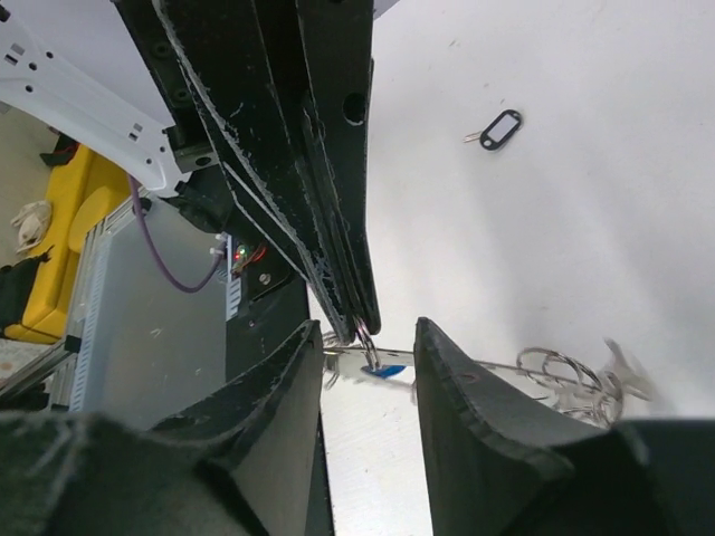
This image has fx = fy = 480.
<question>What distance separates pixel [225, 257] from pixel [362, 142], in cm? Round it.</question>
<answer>56</answer>
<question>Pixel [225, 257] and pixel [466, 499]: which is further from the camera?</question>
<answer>pixel [225, 257]</answer>
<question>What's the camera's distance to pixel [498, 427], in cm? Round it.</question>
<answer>7</answer>
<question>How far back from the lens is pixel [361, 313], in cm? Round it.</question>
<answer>17</answer>
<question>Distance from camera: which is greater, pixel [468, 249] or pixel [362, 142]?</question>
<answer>pixel [468, 249]</answer>
